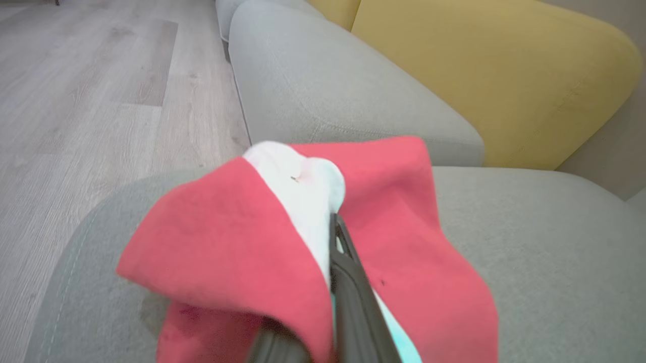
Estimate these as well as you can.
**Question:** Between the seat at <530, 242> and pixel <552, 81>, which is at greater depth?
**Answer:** Pixel <552, 81>.

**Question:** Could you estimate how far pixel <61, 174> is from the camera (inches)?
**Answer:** Approx. 23.6 inches.

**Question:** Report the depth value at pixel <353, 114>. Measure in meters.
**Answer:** Approx. 0.488 meters.

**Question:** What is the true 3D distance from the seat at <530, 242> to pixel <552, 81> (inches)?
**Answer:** Approx. 20.5 inches.

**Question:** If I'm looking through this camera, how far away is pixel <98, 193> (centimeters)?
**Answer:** Approx. 59.2 centimeters.

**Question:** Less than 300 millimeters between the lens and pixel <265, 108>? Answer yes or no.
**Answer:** No.

